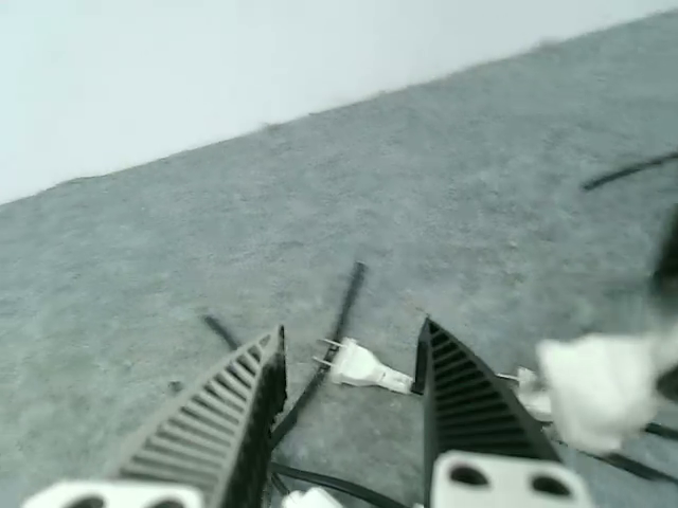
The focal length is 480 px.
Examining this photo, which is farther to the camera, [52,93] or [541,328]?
[52,93]

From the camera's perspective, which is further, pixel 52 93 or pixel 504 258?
pixel 52 93

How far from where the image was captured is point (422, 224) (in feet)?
1.077

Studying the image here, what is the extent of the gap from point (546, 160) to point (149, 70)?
0.324 m

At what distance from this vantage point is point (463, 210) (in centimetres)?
33.3

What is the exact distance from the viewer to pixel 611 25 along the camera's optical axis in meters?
0.514

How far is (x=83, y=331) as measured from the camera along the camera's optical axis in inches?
11.81

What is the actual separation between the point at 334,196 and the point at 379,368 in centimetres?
15.8

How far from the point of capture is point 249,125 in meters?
0.451

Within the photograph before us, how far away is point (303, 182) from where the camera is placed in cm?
38.2

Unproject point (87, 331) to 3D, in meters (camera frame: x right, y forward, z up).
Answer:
(-0.156, 0.299, -0.048)

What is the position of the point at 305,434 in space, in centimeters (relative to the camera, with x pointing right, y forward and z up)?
(-1.5, 23.3, -8.7)

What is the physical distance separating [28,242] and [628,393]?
411mm

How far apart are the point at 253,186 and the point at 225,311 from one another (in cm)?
12.9

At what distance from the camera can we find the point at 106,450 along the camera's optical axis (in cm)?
24.1

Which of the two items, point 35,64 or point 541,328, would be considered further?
point 35,64

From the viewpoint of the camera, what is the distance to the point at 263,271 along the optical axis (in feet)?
1.040

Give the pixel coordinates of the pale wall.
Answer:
[213, 64]
